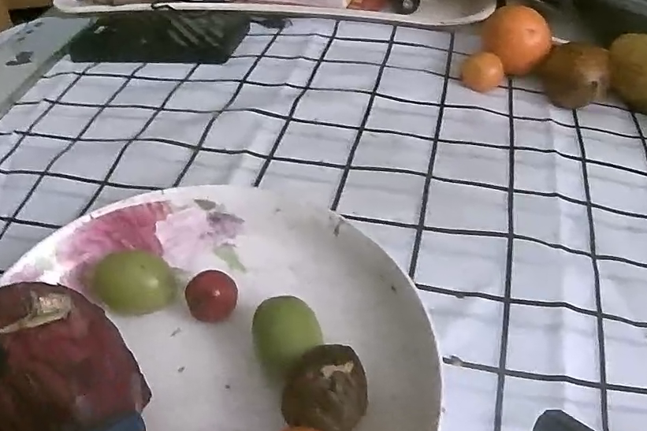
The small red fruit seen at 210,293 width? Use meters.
0.02
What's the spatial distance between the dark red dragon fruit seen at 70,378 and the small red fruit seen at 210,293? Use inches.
3
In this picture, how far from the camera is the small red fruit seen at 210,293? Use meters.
0.25
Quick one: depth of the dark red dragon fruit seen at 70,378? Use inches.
7
